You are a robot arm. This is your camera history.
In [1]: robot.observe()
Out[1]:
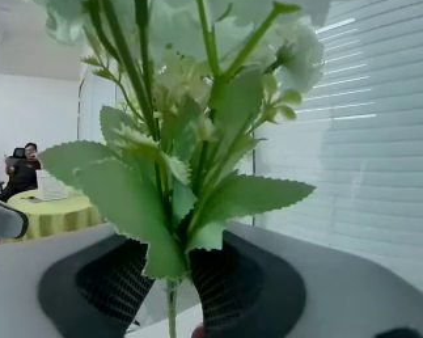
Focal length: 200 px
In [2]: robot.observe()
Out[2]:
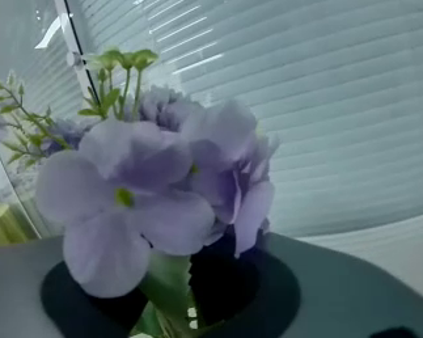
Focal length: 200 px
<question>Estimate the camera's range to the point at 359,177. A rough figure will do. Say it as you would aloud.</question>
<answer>eleven inches</answer>
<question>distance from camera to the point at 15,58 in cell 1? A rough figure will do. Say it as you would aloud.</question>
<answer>ninety inches</answer>
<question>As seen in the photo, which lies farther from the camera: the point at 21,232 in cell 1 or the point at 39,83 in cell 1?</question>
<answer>the point at 39,83 in cell 1</answer>
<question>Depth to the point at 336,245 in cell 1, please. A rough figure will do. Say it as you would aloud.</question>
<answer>thirteen inches</answer>
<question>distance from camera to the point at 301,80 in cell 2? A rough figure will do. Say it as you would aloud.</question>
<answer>nine inches</answer>
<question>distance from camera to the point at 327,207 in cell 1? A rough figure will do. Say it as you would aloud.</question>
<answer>fourteen inches</answer>
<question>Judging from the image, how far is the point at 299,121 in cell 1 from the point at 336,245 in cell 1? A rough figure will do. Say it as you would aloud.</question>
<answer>nine inches</answer>
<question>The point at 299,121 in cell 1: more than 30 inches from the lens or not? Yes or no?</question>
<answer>no</answer>
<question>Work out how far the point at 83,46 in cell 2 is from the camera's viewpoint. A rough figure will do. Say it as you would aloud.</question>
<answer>twelve inches</answer>
